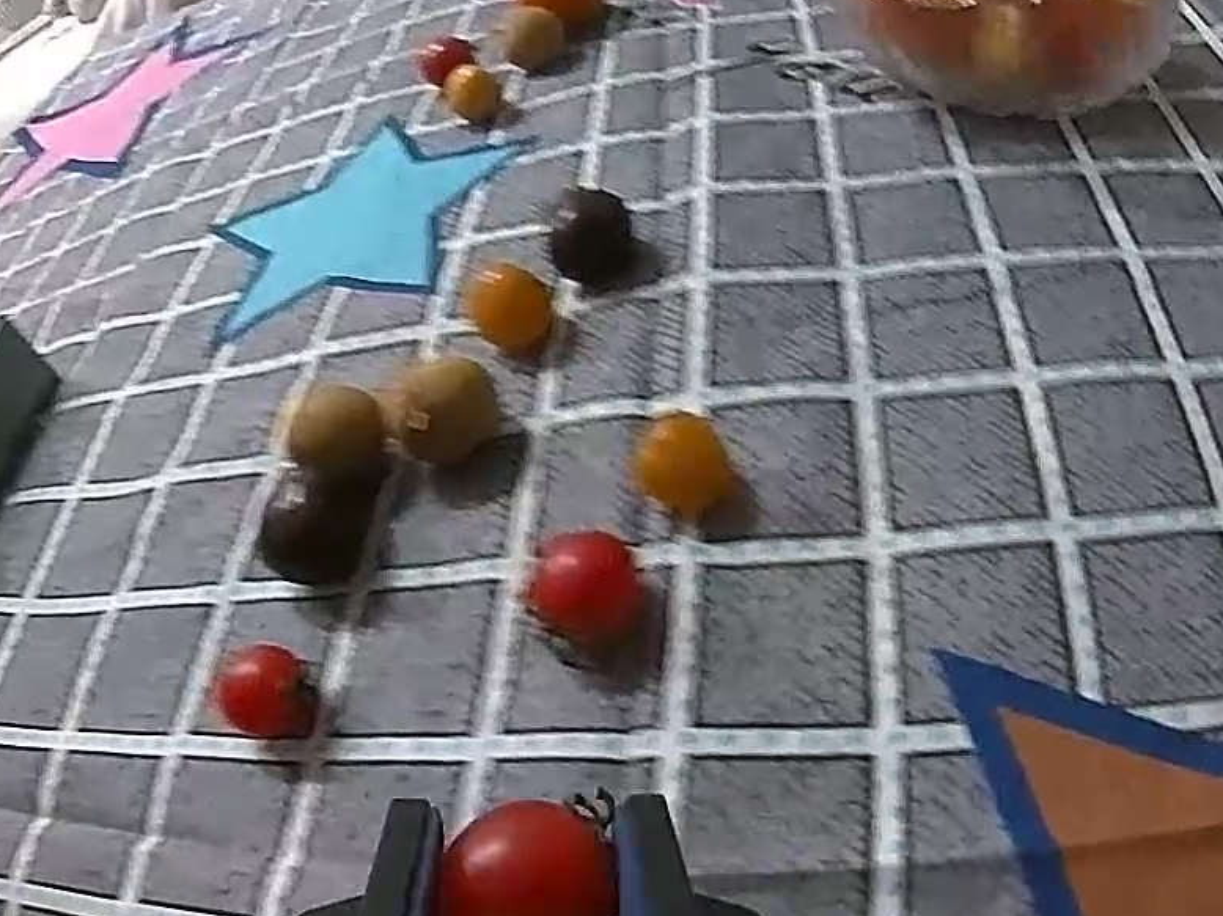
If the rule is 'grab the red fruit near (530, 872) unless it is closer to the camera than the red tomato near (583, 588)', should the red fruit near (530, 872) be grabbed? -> No.
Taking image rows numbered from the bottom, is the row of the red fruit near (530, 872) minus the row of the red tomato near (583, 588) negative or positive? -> Negative.
